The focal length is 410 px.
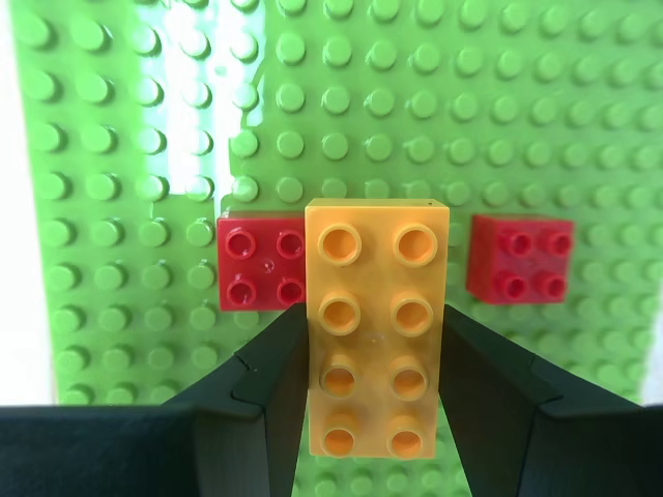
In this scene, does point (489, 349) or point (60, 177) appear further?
point (60, 177)

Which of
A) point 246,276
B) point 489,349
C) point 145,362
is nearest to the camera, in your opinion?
point 489,349

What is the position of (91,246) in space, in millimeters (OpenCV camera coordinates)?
(-88, -1, 146)

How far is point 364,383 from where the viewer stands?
0.100 metres

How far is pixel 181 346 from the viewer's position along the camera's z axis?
0.519 feet

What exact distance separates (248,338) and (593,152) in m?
0.157

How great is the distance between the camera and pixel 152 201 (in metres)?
0.145

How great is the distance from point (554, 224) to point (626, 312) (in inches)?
2.80

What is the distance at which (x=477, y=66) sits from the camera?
0.490 feet

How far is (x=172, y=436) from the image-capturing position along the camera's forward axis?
34 mm

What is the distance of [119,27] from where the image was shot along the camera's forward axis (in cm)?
13.2

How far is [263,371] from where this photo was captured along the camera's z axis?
0.222 feet

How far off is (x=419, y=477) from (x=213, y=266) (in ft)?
0.446

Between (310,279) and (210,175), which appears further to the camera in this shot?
(210,175)

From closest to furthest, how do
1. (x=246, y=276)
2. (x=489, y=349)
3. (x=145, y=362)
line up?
1. (x=489, y=349)
2. (x=246, y=276)
3. (x=145, y=362)

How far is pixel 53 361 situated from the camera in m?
0.154

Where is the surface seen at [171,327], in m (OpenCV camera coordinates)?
(-0.064, 0.030, 0.156)

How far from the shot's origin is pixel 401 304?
92mm

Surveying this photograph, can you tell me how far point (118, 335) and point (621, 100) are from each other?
21.6 cm

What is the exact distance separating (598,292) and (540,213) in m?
0.048

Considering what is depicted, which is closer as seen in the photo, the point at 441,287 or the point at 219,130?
the point at 441,287

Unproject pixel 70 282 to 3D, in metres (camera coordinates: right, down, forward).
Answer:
(-0.096, 0.012, 0.145)

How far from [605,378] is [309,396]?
16.1 centimetres
